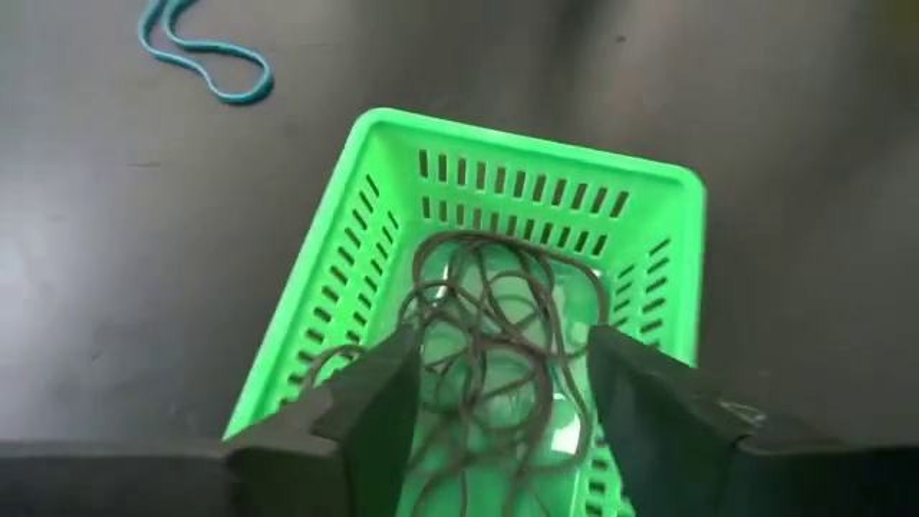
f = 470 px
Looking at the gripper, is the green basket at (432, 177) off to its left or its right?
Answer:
left
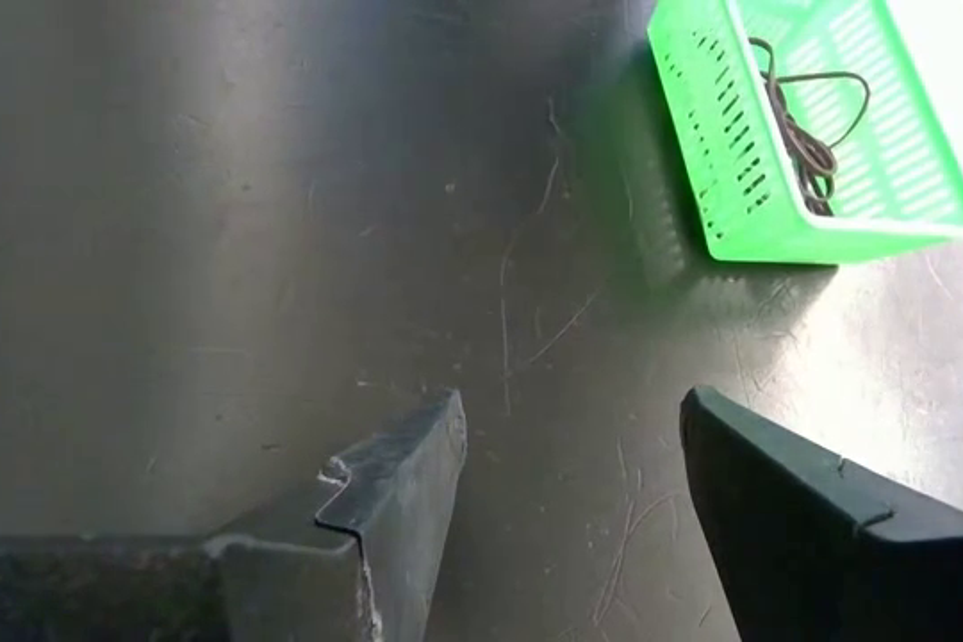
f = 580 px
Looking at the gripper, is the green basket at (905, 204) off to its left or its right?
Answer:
right
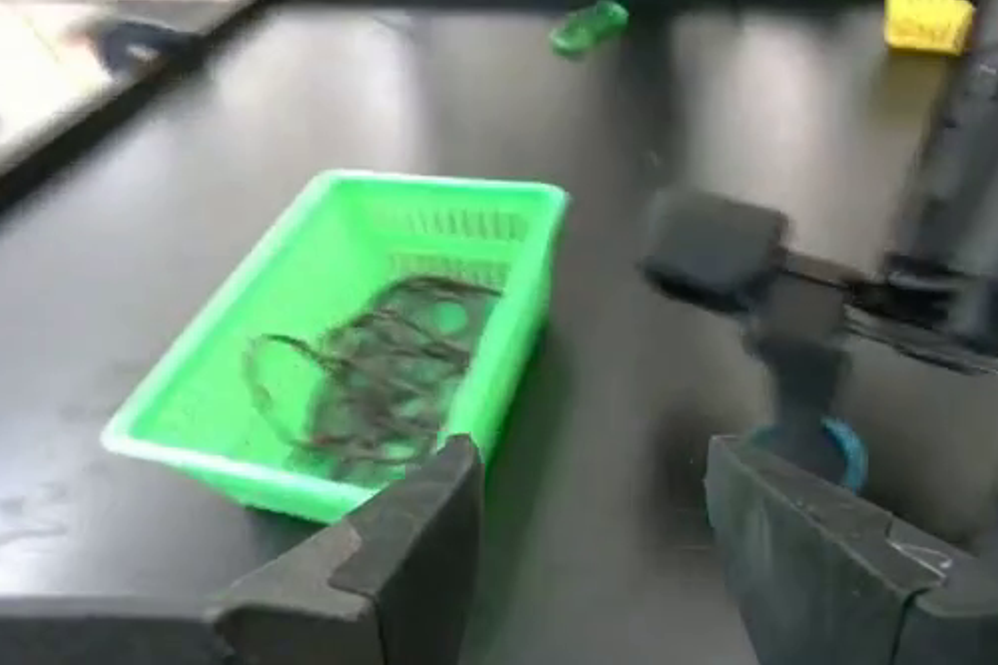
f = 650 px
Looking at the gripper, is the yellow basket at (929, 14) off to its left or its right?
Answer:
right
